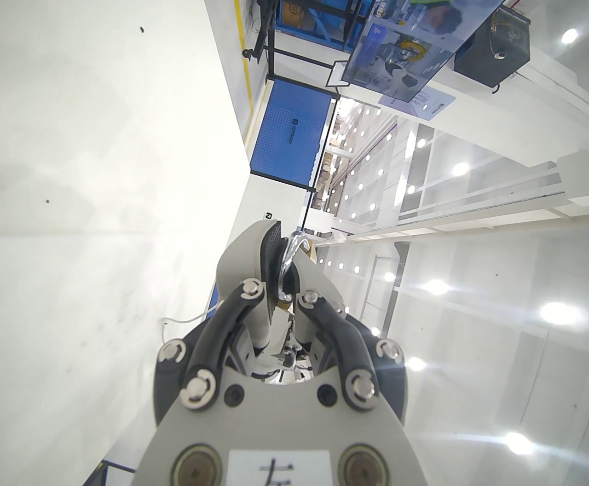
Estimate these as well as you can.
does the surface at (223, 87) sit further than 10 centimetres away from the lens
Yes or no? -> yes
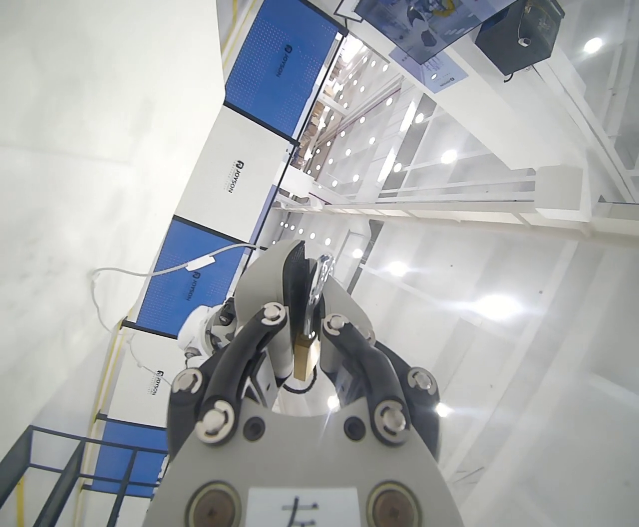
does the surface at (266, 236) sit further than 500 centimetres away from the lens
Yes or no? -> yes
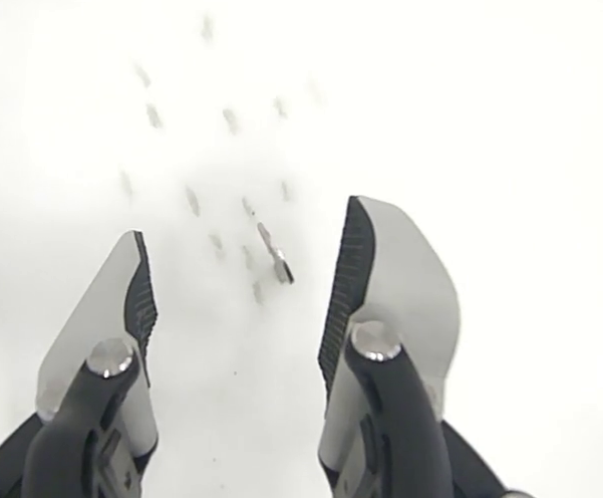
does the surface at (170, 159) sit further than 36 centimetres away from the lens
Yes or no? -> no
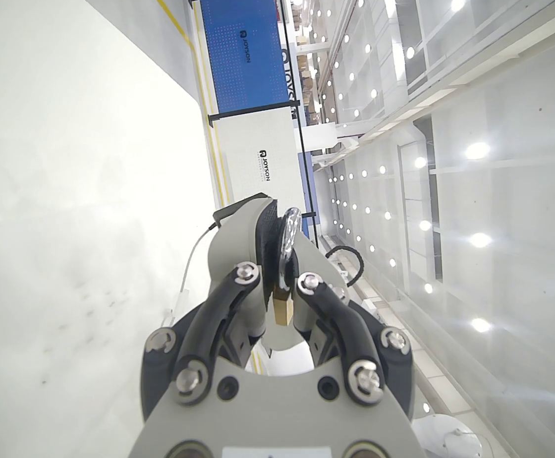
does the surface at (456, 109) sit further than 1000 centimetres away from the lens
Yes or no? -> no
